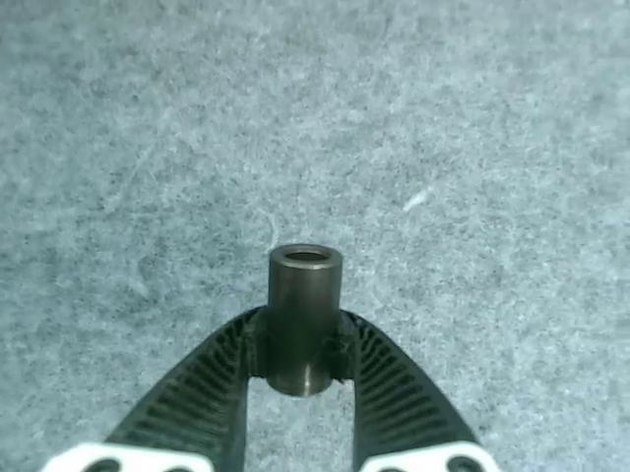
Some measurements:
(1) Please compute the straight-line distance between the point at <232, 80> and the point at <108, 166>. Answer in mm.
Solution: about 57mm
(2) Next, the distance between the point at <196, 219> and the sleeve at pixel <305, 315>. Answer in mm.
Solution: about 79mm
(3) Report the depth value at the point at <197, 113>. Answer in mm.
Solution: about 169mm
